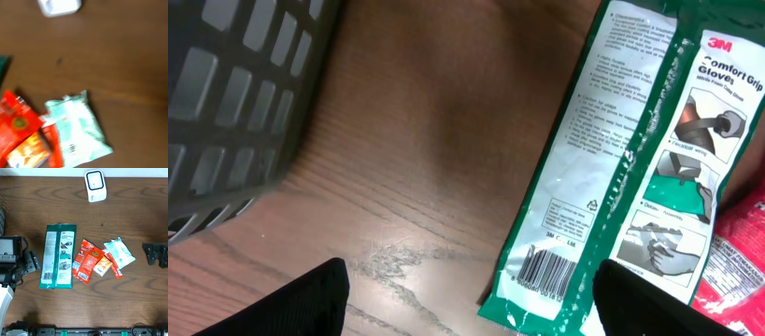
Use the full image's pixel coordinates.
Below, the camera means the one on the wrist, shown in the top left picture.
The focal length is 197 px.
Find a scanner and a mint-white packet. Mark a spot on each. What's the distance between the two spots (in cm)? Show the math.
Scanner: pixel (58, 3), depth ≈ 44.6 cm
Mint-white packet: pixel (76, 130), depth ≈ 34.9 cm
Gap in the image plane ≈ 27.8 cm
Depth gap = 44.6 − 34.9 = 9.7 cm
Distance = √(gap in the image plane² + depth gap²) = √(27.8² + 9.7²) = 29.4 cm
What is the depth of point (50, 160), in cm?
35.7
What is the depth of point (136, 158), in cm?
33.4
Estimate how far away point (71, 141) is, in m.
0.35
